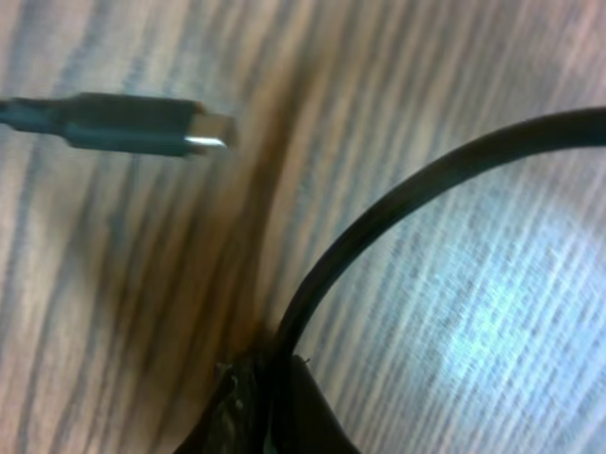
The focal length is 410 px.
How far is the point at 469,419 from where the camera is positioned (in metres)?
0.106

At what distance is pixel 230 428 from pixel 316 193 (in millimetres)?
49

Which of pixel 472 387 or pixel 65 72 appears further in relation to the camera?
pixel 472 387

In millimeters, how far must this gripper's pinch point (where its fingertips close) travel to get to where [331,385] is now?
15

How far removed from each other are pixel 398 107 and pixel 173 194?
5.1 cm

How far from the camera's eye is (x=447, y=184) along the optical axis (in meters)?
0.091

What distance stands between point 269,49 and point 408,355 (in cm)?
7.6

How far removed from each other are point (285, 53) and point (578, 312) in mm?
91

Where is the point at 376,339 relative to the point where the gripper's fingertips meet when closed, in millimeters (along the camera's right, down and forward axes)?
(23, -7, 4)

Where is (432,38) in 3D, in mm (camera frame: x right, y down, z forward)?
(26, -38, 84)

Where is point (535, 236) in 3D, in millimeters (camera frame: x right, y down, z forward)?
(53, 2, 96)

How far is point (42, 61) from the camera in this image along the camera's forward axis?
7.9 centimetres

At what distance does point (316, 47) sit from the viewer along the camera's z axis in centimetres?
8.3

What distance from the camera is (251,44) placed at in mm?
81

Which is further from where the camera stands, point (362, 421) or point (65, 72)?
point (362, 421)

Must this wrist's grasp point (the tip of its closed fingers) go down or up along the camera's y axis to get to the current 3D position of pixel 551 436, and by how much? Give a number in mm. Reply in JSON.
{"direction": "down", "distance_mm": 20}

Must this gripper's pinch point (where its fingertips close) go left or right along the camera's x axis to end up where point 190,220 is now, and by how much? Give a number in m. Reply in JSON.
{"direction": "left", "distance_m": 0.019}

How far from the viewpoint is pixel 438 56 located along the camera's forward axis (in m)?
0.085

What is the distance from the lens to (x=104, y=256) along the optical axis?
0.089 m

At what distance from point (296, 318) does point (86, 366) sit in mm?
52

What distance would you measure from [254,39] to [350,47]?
1.9 cm

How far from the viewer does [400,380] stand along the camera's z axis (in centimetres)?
10.2

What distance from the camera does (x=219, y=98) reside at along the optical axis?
3.27 inches

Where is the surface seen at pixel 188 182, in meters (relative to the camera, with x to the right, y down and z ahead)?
(-0.025, -0.010, 0.087)
